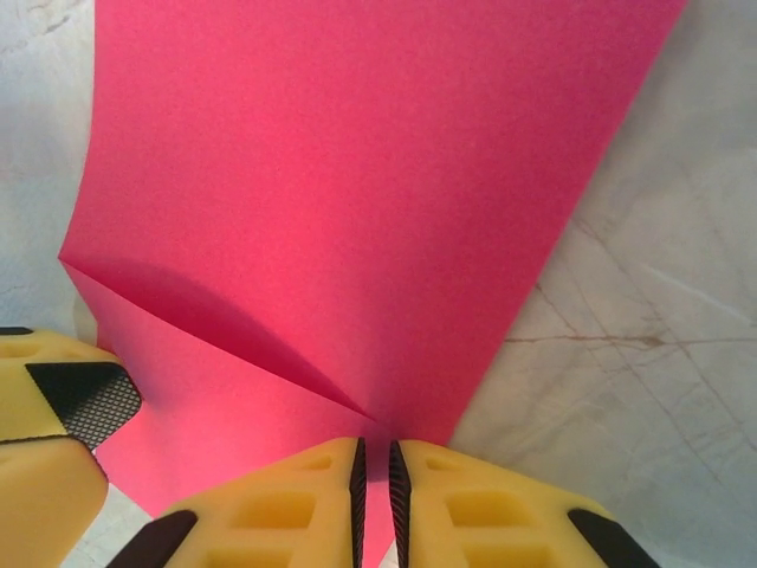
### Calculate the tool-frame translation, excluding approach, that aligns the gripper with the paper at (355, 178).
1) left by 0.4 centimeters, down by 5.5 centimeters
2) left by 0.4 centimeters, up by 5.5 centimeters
2) left by 0.4 centimeters, up by 5.5 centimeters

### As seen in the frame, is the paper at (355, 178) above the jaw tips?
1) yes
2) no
1) yes

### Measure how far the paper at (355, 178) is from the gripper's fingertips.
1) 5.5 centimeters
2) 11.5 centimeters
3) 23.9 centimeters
1) 5.5 centimeters

